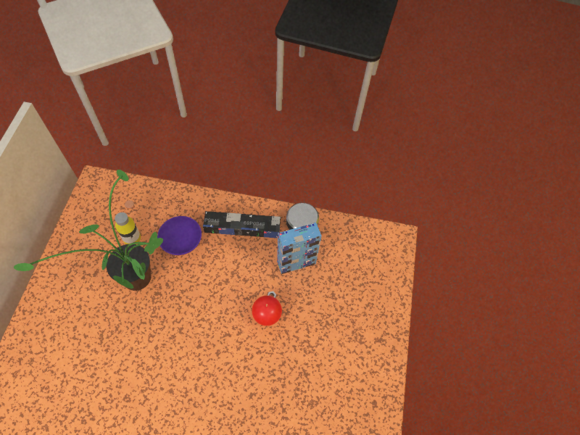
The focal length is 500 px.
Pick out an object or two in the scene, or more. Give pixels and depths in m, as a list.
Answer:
- bottle (127,228): 1.209 m
- box (298,248): 1.148 m
- can (301,215): 1.298 m

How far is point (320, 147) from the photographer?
7.564 ft

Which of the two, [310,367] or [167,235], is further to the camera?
[167,235]

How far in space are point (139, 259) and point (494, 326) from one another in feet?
4.611

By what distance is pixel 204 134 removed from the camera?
2317 millimetres

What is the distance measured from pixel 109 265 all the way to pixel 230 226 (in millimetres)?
303

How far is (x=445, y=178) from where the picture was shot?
224.7 centimetres

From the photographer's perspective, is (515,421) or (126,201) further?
(515,421)

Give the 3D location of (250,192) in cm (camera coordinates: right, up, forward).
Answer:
(-17.2, 10.9, 217.4)

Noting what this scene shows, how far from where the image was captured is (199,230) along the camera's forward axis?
1275 millimetres

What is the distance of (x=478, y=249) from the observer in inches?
81.94

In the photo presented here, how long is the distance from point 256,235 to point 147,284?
29.6 cm

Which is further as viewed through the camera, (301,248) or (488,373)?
(488,373)

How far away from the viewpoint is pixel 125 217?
1195mm

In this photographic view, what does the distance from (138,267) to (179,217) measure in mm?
279

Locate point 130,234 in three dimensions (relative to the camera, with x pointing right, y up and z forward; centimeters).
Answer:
(-39.4, -4.2, 123.0)

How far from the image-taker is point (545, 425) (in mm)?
1754

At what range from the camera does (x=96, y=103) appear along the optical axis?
2.384 m
